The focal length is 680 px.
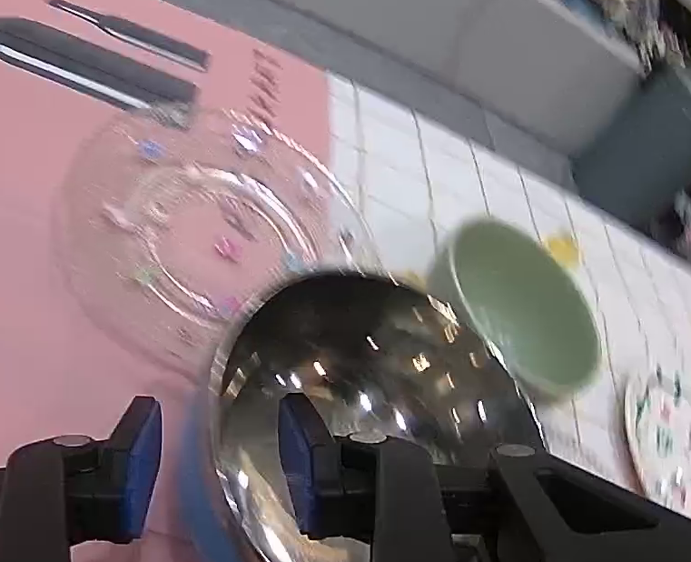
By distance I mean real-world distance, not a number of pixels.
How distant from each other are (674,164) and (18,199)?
1495mm

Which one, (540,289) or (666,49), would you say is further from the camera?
(666,49)

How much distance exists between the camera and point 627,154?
148.2cm

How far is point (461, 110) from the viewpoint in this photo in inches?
58.43

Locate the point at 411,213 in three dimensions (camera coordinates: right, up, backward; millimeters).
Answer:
(38, 38, -387)

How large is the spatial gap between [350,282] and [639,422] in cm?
27.1

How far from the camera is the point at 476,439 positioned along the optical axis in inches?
8.38

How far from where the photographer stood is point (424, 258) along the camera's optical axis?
369 mm

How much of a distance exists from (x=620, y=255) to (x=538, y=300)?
22.1 cm

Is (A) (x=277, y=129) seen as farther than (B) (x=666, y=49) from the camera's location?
No

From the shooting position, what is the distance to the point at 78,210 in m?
0.262

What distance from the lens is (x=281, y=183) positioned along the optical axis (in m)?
0.339

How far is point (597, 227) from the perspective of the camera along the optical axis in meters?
0.525

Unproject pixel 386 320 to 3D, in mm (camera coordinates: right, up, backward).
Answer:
(13, -12, -214)

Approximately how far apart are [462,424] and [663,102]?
1432mm

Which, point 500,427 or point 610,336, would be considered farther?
point 610,336

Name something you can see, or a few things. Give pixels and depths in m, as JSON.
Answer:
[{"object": "painted fruit plate", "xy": [676, 444], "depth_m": 0.400}, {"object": "green bowl", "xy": [523, 306], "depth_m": 0.340}, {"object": "blue outer wall", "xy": [385, 370], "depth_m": 0.217}]

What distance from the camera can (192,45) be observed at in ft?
1.225
